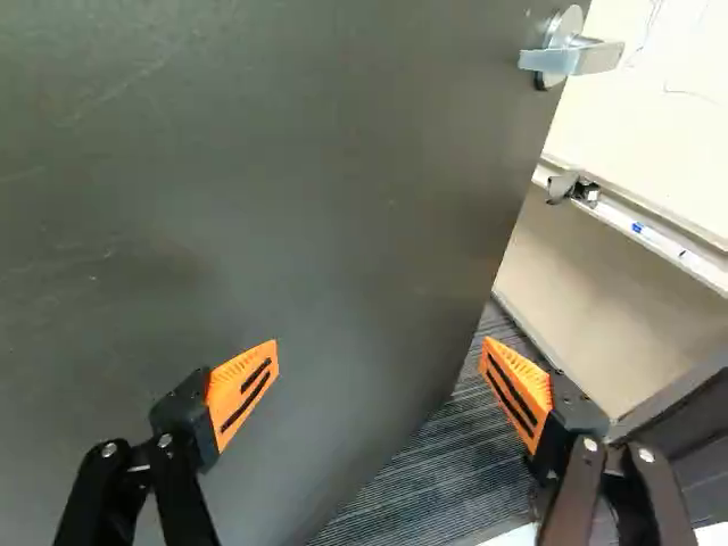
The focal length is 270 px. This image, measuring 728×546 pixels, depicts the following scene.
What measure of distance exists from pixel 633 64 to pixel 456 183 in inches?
26.38

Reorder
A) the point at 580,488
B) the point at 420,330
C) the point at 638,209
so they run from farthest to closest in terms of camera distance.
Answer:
1. the point at 638,209
2. the point at 420,330
3. the point at 580,488

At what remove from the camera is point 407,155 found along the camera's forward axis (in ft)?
0.80

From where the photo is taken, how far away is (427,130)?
24.3cm

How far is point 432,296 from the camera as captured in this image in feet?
1.45

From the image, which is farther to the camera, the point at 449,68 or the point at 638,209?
the point at 638,209

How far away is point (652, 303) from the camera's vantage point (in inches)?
29.55

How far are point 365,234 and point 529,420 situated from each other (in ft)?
0.64

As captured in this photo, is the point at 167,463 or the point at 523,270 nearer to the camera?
the point at 167,463

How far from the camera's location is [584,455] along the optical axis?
0.10m

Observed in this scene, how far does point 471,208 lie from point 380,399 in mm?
387

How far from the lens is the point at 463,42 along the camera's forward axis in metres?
0.22

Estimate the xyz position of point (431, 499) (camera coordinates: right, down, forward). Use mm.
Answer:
(170, 641, 807)

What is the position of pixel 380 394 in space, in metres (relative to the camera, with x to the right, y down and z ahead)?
(0.011, 0.207, 0.518)

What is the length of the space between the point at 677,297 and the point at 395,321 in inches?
31.89

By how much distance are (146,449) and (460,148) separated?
1.086 ft

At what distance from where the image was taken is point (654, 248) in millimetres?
581

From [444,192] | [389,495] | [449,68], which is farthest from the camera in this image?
[389,495]

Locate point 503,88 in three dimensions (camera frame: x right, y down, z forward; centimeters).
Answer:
(13.4, -20.6, 28.2)

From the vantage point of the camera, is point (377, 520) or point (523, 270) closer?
point (377, 520)

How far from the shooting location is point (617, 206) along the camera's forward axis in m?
0.69

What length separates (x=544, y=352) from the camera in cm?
108.4

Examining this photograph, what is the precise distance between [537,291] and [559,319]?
0.14m
